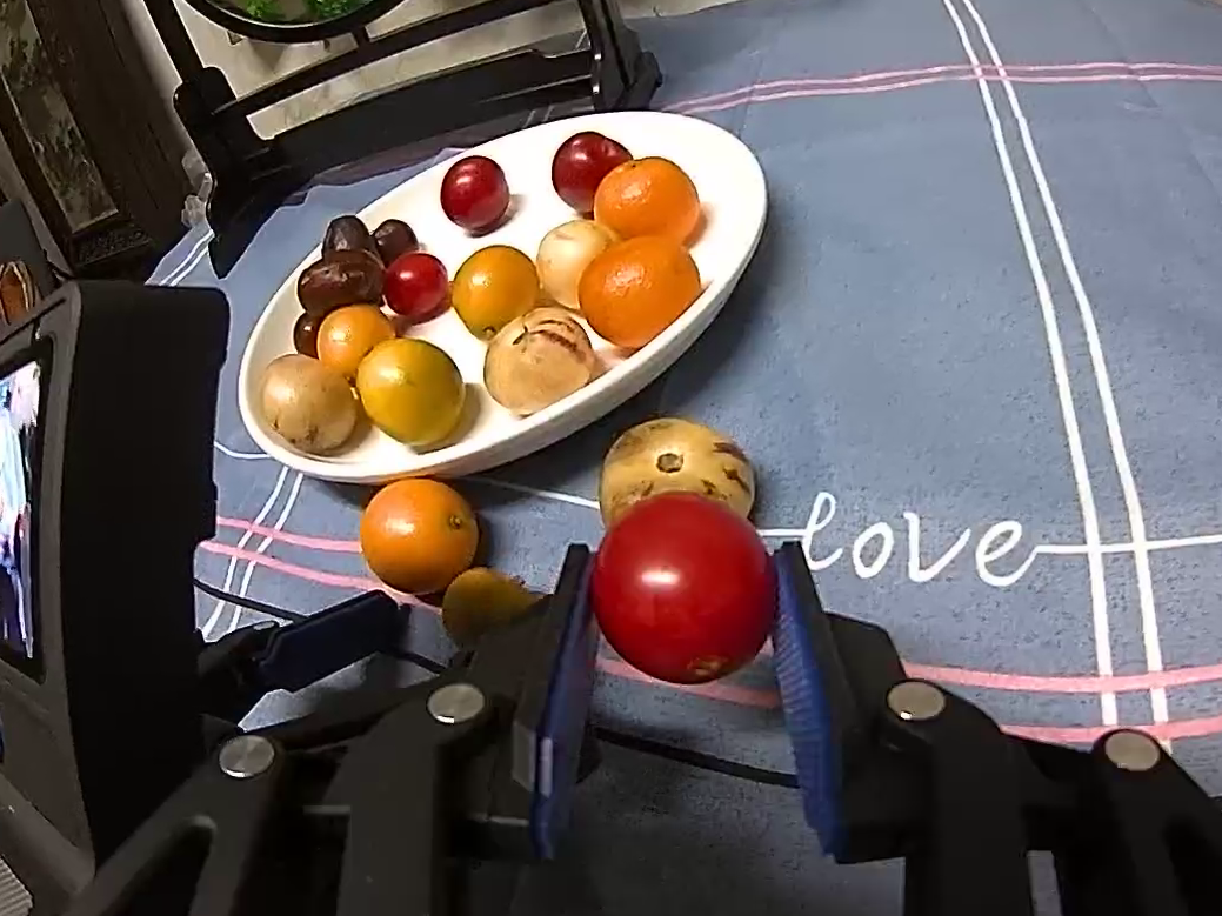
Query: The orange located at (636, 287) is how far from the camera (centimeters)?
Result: 24.8 centimeters
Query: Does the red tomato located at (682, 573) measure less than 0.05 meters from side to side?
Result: yes
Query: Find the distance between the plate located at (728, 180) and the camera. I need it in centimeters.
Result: 31.0 centimeters
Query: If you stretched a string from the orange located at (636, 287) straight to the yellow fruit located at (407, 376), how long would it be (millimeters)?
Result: 87 millimeters
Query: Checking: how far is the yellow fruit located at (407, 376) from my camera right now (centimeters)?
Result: 24.1 centimeters
